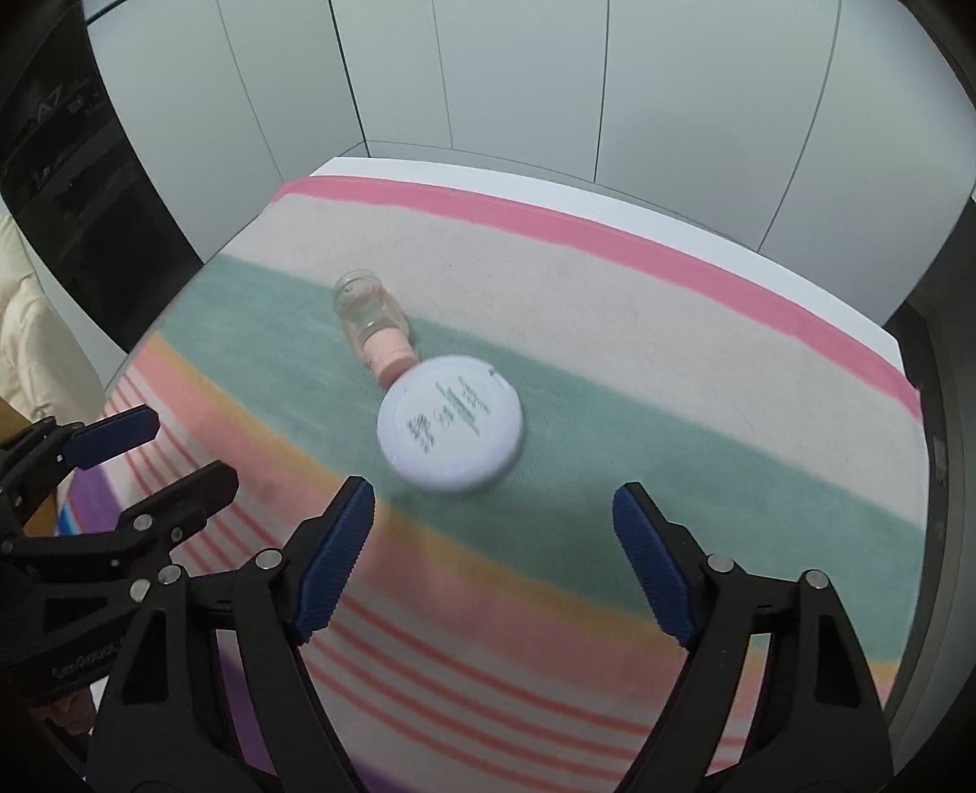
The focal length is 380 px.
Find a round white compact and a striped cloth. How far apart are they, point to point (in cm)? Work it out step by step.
Round white compact: at (449, 425), depth ≈ 13.6 cm
Striped cloth: at (493, 648), depth ≈ 11.0 cm
Difference in the image plane ≈ 8.1 cm
Depth difference = 13.6 - 11.0 = 2.6 cm
Straight-line distance = √(difference in the image plane² + depth difference²) = √(8.1² + 2.6²) = 8.5 cm
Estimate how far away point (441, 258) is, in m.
0.206
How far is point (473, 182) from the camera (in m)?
0.247
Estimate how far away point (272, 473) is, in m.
0.147
